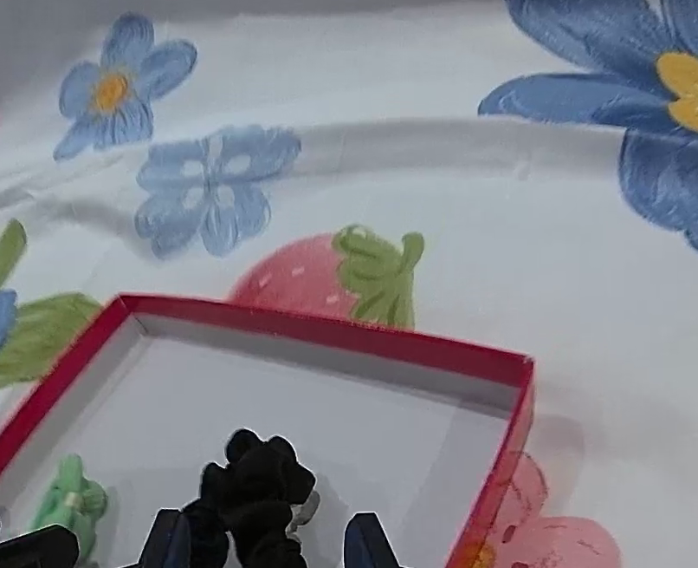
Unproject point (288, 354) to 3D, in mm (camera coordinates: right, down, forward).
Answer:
(-24, 28, 214)

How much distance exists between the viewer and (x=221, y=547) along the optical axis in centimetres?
14.7

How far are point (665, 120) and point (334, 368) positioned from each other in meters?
0.23

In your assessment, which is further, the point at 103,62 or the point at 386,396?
the point at 103,62

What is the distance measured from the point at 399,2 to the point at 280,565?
0.33 metres

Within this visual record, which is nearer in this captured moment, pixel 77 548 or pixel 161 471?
pixel 77 548

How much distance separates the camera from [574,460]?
0.496ft

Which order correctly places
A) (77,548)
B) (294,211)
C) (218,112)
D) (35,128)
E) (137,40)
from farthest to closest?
(35,128), (137,40), (218,112), (294,211), (77,548)

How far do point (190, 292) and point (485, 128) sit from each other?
176 millimetres

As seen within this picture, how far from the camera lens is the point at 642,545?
125mm

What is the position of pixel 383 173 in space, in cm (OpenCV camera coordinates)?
(1.8, -5.7, 27.0)

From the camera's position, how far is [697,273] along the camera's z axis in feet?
0.60

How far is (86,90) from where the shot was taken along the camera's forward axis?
1.301ft

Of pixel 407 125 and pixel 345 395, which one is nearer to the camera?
pixel 345 395

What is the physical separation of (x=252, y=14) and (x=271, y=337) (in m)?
0.26

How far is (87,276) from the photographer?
308 millimetres

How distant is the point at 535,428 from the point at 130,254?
0.26m

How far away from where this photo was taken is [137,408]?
0.22 metres

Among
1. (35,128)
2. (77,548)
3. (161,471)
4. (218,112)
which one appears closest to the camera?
(77,548)

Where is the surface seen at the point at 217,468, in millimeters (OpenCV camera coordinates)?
(-43, 61, 166)

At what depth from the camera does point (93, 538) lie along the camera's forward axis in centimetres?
17.4

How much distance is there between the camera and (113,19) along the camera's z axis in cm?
37.5

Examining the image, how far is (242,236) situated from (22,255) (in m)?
0.19
